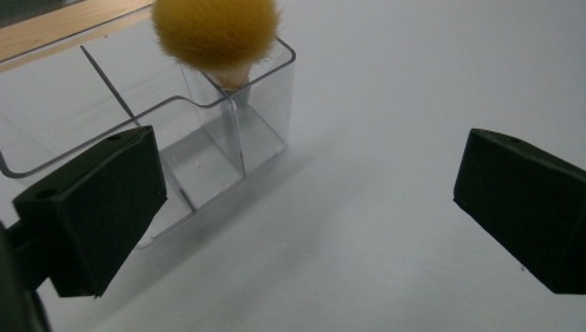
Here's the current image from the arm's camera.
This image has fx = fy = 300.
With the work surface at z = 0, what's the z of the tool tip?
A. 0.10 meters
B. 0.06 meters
A
